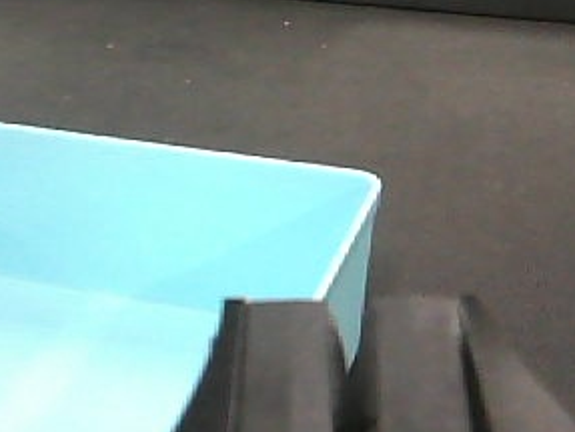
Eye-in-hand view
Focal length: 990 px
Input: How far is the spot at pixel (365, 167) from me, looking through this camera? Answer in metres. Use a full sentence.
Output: Measured from the camera, the spot at pixel (365, 167) is 0.706 m away.
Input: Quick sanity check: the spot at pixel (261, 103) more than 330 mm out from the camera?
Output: Yes
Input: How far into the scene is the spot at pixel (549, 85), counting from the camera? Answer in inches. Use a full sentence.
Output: The distance from the camera to the spot at pixel (549, 85) is 31.9 in.
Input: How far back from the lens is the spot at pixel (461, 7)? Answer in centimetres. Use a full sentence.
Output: In camera coordinates, the spot at pixel (461, 7) has a depth of 96.2 cm.
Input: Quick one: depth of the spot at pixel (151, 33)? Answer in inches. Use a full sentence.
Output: The range from the camera to the spot at pixel (151, 33) is 37.2 in.
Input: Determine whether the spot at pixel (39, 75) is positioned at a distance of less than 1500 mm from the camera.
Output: Yes
